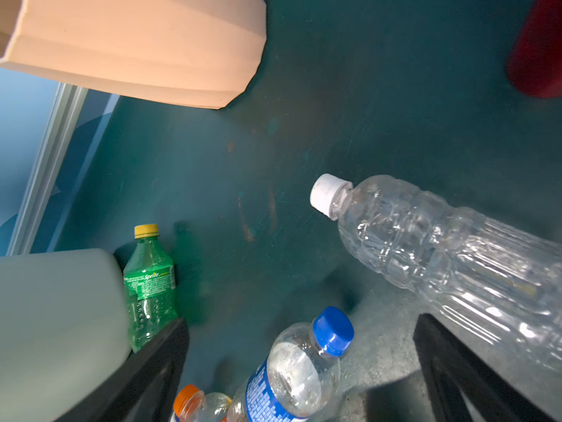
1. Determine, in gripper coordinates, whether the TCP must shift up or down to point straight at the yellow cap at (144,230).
down
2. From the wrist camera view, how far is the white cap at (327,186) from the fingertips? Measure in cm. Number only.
11.1
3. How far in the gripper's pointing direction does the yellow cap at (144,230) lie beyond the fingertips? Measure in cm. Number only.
21.8
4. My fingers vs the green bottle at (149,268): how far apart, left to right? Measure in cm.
left by 19.5
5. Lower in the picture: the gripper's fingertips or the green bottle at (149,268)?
The gripper's fingertips
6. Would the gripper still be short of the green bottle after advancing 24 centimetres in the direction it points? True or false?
False
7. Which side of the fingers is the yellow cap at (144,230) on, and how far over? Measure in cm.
left by 21.0
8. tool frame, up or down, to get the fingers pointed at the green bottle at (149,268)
down
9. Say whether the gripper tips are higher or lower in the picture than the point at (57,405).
Higher
